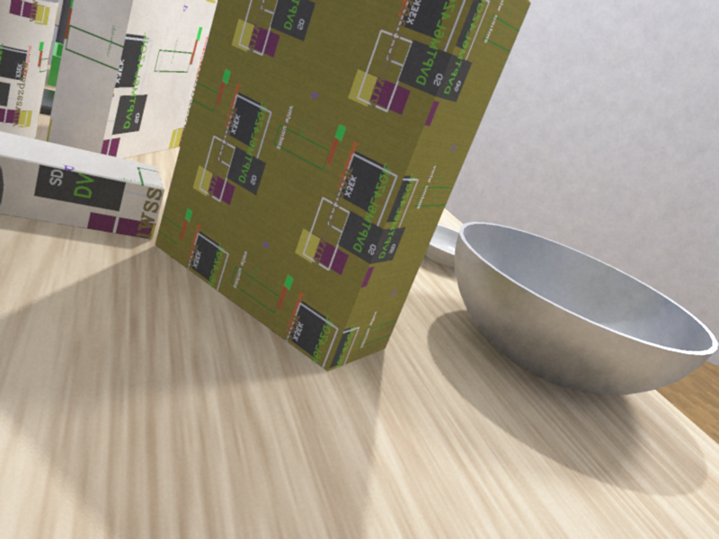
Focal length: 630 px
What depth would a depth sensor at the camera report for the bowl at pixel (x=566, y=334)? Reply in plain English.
Estimated at 372 mm.

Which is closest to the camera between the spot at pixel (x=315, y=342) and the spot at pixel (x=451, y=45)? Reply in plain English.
The spot at pixel (x=451, y=45) is in front.

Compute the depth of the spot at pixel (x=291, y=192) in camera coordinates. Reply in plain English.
343 mm from the camera.

